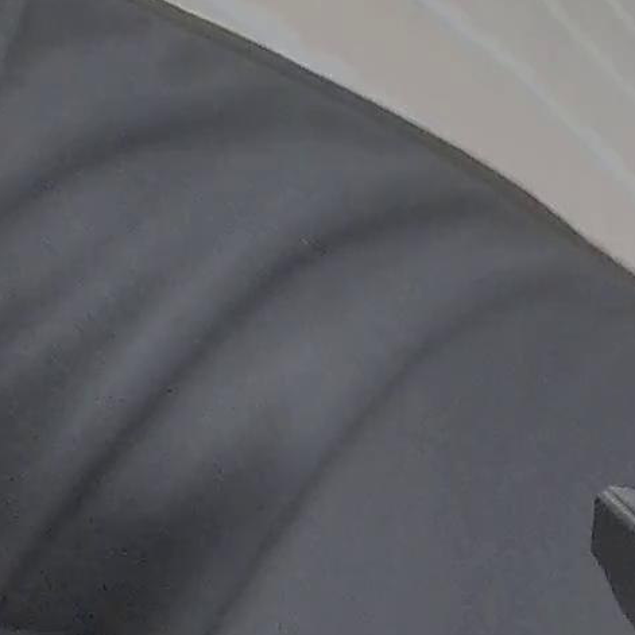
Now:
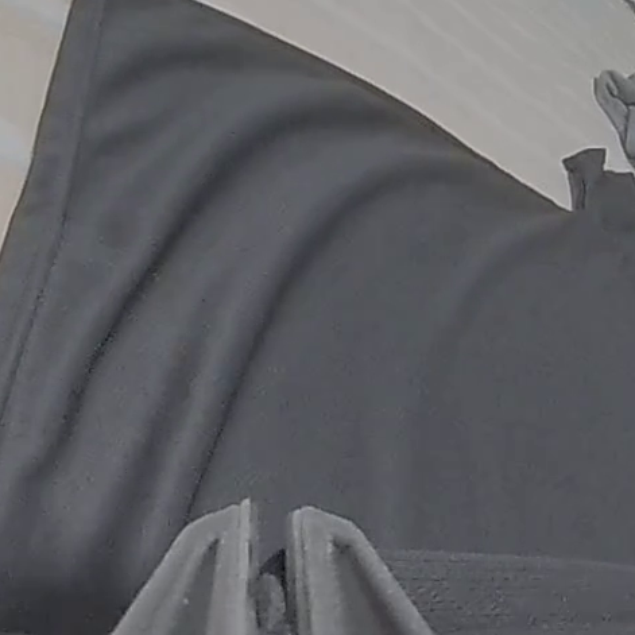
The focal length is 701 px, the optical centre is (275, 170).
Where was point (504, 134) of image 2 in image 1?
[623, 188]
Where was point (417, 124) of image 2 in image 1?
[510, 208]
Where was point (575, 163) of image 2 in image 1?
out of view
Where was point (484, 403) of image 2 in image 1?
out of view
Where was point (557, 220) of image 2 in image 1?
out of view
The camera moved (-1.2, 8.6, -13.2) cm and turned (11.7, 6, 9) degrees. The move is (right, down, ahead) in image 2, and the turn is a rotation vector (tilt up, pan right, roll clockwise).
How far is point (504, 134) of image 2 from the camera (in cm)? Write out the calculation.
In image 1: (623, 188)
Lens distortion: too large to triangulate
Estimated depth: about 51.2 cm
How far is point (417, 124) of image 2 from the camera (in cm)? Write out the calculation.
In image 1: (510, 208)
Lens distortion: small
Without the rotation = (510, 208) rotated by (-11.7, -6, -9) degrees = (450, 319)
Disparity in y = 319 - 124 = 195 px
Pixels from centre = 319 - 170 = 149 px
Depth = (focal length * move down - pixels from centre * move ahead) / disparity = (701 * 8.6 - 149 * (-13.2)) / 195 = (6028.6 - (-1966.8)) / 195 = 7995.4 / 195 = 41.0 cm
